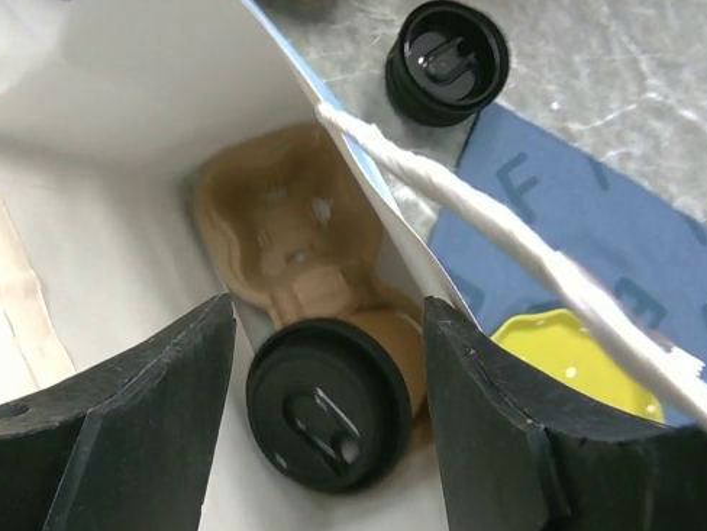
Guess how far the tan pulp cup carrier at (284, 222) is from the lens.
The camera is 347 millimeters from the tan pulp cup carrier at (284, 222).
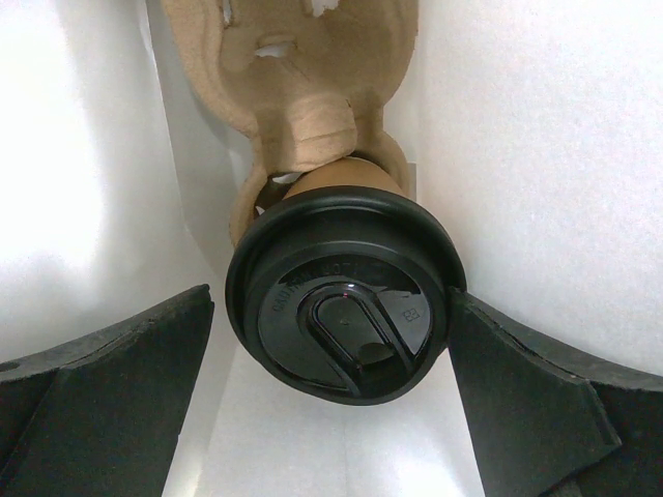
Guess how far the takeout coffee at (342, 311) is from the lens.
The camera is 132 millimeters from the takeout coffee at (342, 311).
